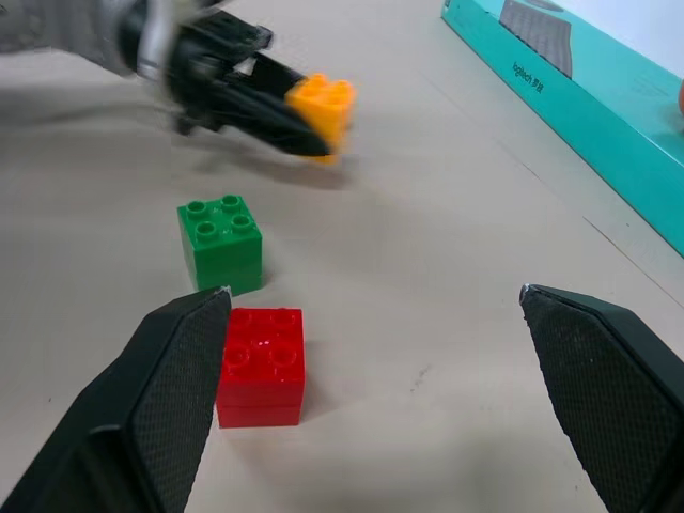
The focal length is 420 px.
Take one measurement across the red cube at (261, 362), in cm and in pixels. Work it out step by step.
Physical span ≈ 4.5 cm
Edges: (260, 425), (262, 309)
Span in pixels = sqrt((262 - 260)^2 + (425 - 309)^2) = 116 px
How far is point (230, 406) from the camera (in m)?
0.149
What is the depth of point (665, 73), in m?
0.416
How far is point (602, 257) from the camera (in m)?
0.268
